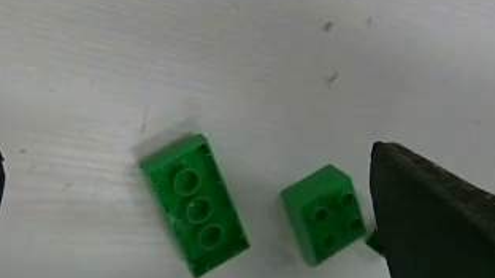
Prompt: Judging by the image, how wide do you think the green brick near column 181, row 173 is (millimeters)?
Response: 31mm.

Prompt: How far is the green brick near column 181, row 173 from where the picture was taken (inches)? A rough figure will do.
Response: 11in.

